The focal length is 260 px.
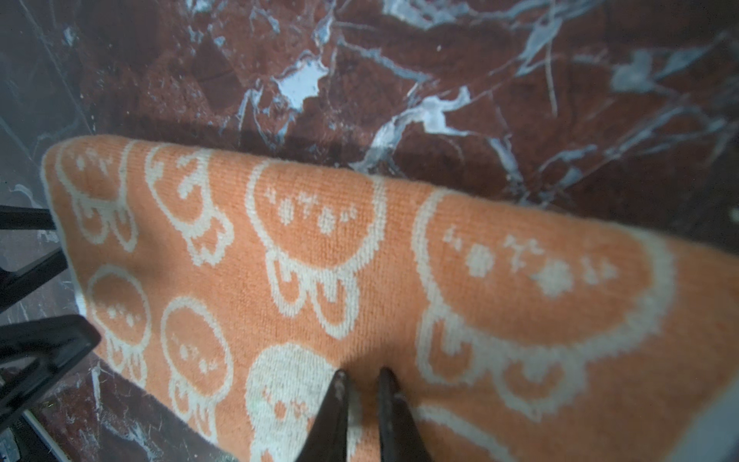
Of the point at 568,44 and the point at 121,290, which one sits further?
the point at 121,290

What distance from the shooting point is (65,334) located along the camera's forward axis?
96mm

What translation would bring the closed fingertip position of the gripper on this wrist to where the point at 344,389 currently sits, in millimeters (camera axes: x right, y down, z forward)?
(-4, -4, -12)

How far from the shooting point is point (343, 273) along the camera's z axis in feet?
0.26

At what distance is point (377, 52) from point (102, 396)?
0.30 m

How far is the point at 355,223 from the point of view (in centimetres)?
7.4

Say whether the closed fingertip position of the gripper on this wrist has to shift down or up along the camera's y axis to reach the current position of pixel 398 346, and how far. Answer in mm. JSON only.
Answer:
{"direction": "up", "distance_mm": 19}

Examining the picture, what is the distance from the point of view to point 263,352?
0.341 ft

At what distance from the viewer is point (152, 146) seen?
10.9 centimetres

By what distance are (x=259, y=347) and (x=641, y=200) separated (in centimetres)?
12.8

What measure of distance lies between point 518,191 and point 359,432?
0.289 feet

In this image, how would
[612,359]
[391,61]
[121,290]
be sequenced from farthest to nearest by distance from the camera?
[121,290] > [391,61] > [612,359]

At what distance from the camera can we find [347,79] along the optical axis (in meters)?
0.09

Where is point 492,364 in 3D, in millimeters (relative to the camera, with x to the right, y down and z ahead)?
(34, 31, 66)

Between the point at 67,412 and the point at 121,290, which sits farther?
the point at 67,412

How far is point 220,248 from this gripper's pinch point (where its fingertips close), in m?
0.07

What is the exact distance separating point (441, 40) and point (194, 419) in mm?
183

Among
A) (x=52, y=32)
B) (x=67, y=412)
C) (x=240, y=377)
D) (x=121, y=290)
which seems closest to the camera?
(x=240, y=377)

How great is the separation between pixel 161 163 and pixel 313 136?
0.204 ft

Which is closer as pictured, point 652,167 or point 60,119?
point 652,167

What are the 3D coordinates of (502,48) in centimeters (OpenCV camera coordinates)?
(4.0, -4.8, 7.2)

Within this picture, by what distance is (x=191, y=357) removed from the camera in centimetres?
12.3

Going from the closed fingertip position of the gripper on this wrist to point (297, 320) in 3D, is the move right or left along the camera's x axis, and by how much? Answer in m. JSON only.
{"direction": "left", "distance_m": 0.021}

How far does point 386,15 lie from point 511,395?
0.358 ft

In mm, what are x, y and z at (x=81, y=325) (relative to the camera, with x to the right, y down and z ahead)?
(-106, 33, 99)

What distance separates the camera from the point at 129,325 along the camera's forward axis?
14.1cm

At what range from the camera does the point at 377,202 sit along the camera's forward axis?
72 millimetres
